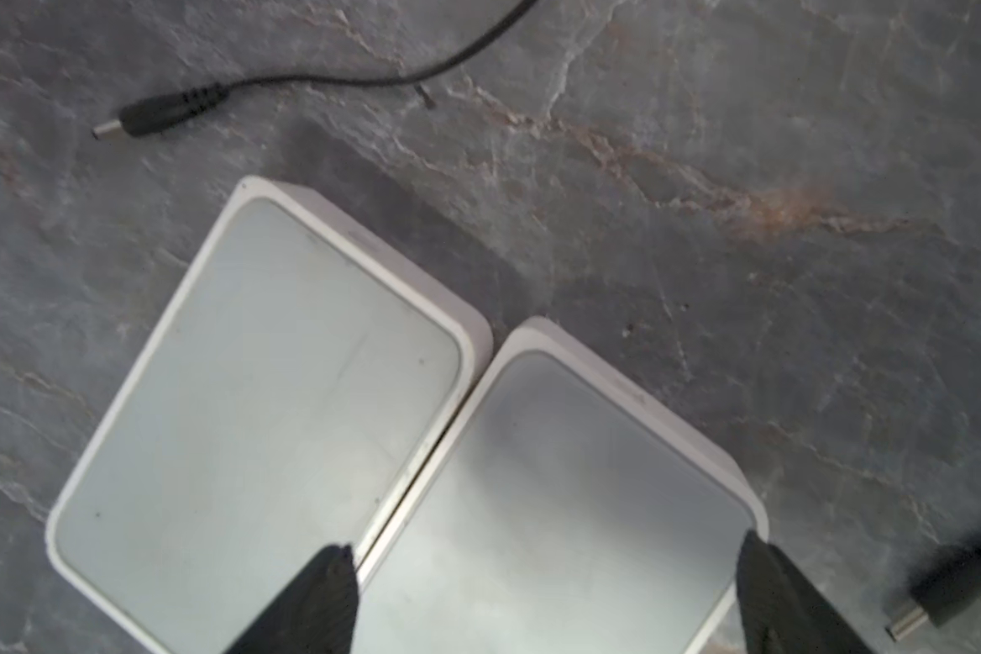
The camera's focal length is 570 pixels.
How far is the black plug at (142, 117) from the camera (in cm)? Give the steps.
Physical span ≈ 3.9 cm
Edges: (93, 132), (230, 93)
Apparent span = √((230 − 93)² + (132 − 93)²) = 142 px
Depth = focal length × physical span / apparent span = 570 × 3.9 / 142 = 15.7 cm
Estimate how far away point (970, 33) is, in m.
0.136
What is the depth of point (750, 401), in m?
0.142
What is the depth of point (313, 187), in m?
0.154
